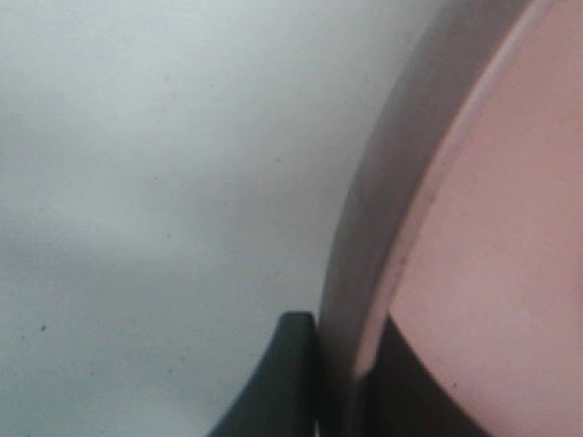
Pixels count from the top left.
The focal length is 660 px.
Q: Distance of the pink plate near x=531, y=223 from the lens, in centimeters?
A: 13.1 cm
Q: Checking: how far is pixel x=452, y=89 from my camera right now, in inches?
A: 3.1 in
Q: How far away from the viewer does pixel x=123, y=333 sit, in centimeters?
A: 20.7 cm
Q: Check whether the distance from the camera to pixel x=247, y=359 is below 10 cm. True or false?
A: False
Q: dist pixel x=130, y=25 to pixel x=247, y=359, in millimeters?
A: 119 mm
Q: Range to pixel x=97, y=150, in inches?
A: 7.1 in
